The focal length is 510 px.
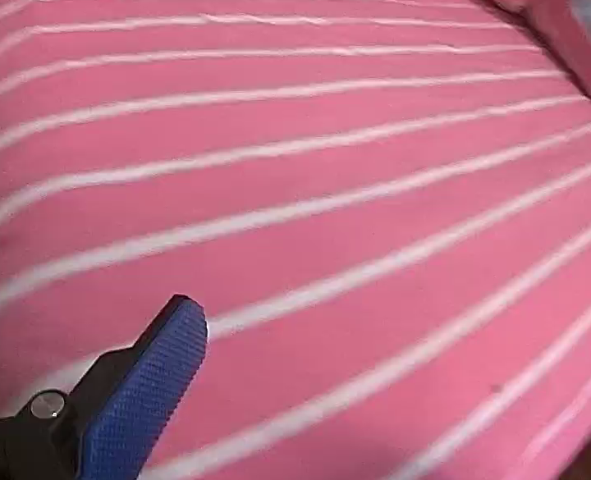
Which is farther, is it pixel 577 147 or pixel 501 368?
pixel 577 147

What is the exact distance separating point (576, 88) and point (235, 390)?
2.455 feet

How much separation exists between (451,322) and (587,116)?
51.0cm

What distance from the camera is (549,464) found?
35.8cm

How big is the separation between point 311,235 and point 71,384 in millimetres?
193

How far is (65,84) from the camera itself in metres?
0.380

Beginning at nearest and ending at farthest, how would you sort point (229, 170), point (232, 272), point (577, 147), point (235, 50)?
point (232, 272)
point (229, 170)
point (235, 50)
point (577, 147)

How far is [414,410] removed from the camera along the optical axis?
0.303 meters

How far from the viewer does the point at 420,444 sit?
11.68 inches

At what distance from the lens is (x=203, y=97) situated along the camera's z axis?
0.420 metres

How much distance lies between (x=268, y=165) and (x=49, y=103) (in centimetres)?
18.8

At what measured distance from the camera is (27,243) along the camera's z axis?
292 millimetres

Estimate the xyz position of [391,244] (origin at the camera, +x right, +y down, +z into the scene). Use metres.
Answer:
(0.072, 0.004, 0.376)

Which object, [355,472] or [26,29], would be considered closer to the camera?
[355,472]

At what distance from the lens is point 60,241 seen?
296mm

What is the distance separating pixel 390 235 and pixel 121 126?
225 millimetres

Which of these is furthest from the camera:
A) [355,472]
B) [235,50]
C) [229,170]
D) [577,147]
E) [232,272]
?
[577,147]

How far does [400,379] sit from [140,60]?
34.5cm

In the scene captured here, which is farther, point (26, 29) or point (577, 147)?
point (577, 147)

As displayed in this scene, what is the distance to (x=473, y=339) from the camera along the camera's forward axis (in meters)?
0.345

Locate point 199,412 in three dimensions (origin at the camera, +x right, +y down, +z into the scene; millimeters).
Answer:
(-55, 93, 261)

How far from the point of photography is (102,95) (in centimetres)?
38.5

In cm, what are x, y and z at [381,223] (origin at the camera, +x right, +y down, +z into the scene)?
(6.6, -1.3, 38.8)
